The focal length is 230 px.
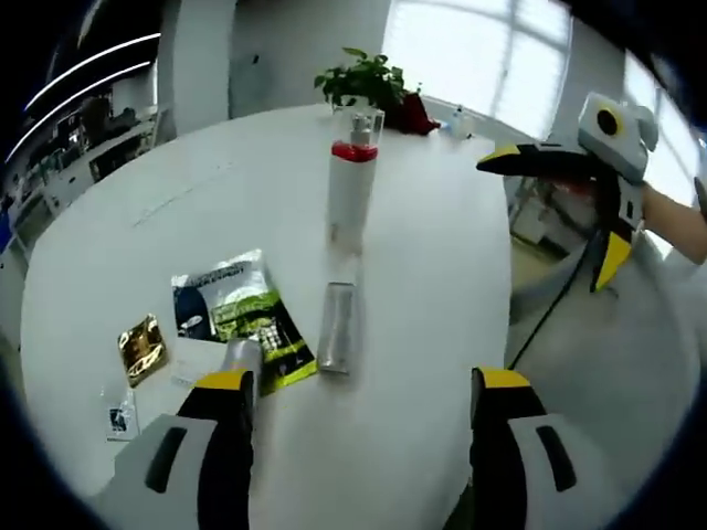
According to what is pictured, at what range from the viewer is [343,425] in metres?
0.150

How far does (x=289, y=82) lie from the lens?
7.053 ft

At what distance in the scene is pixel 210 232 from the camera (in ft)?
0.922

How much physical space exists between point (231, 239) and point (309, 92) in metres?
2.799

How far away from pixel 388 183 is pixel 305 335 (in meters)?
0.346

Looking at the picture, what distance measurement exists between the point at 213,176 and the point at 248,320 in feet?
1.234

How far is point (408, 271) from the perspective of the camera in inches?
10.95

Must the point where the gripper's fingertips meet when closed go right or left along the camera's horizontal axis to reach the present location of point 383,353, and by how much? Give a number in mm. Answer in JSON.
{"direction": "right", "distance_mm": 26}

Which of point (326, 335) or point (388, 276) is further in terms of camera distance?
point (388, 276)

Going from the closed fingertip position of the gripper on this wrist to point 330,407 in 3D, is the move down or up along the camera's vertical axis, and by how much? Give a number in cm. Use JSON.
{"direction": "down", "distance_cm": 6.3}

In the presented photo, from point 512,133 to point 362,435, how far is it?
2.453 metres

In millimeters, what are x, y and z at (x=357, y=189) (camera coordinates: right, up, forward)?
(-1, 72, 217)

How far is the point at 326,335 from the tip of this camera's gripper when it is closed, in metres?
0.059

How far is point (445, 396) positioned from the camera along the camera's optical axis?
17.3 cm

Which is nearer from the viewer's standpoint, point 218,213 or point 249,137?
point 218,213

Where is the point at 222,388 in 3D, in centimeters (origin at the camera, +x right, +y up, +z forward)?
(-5.8, -5.3, 7.8)

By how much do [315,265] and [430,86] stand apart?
238.1 centimetres

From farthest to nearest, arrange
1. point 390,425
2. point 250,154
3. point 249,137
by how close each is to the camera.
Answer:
point 249,137
point 250,154
point 390,425

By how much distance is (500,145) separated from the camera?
171.2cm

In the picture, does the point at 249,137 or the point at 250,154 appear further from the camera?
the point at 249,137

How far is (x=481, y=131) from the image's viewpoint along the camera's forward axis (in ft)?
5.696

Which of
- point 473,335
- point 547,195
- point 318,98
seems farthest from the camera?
point 318,98

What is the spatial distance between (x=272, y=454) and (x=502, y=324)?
0.889 ft

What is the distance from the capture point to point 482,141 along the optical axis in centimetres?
117.6

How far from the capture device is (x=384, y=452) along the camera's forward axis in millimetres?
137

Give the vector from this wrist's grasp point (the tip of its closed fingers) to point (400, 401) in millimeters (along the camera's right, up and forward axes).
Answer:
(38, -64, 45)

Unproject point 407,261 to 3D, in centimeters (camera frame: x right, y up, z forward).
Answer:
(6.1, 0.4, 29.0)
